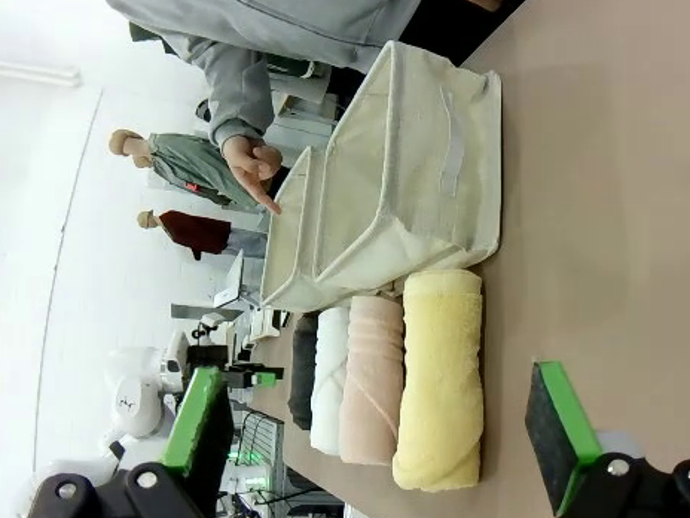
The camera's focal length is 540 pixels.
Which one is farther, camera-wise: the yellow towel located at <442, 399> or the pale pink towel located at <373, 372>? the pale pink towel
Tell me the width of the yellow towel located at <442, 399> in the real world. around 7 cm
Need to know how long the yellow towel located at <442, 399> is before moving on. around 21 cm
